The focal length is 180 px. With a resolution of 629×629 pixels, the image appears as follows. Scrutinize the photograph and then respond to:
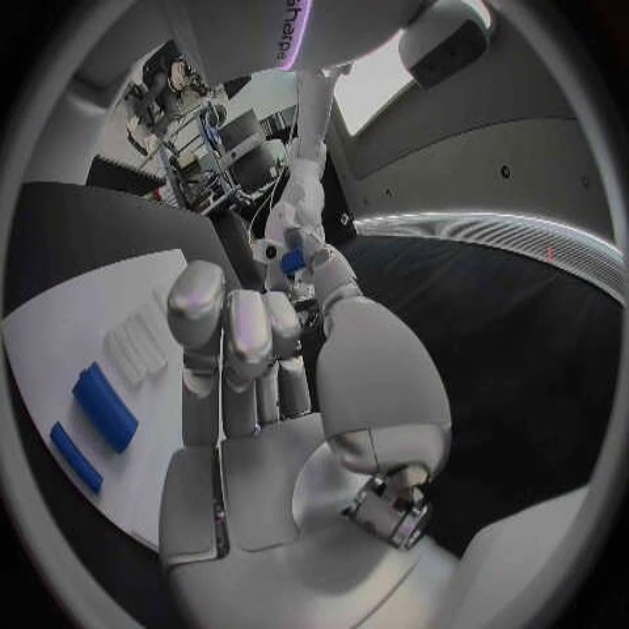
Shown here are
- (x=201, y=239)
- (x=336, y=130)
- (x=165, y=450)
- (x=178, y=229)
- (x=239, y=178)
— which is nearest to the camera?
(x=165, y=450)

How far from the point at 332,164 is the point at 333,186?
1.214 feet

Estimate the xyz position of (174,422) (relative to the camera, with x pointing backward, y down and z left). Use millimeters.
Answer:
(-173, 112, 173)

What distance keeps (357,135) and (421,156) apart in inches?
42.85

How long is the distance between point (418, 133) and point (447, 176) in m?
0.490

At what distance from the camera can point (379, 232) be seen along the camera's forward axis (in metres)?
3.124

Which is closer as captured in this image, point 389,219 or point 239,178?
point 239,178

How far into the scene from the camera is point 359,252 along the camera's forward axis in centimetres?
303.4

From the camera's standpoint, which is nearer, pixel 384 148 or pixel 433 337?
pixel 433 337

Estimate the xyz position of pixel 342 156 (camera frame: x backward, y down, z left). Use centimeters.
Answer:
(-268.0, -225.4, -59.5)

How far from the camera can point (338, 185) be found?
3246 millimetres

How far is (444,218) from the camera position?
167.7cm

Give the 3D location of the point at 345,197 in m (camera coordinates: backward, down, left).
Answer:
(-3.385, -1.960, -0.752)

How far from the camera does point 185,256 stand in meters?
0.371

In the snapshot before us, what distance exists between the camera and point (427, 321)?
1105 mm

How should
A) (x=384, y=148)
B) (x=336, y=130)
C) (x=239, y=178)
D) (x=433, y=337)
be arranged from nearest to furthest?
(x=433, y=337) → (x=239, y=178) → (x=384, y=148) → (x=336, y=130)

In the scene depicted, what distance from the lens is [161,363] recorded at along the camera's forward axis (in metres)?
0.189

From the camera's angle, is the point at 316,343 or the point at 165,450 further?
the point at 316,343

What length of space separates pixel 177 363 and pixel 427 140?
2375 mm

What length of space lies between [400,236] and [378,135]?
135.0 cm

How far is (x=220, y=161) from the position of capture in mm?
1049

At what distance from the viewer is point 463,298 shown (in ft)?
3.431

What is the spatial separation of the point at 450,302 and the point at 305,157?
4.233 feet
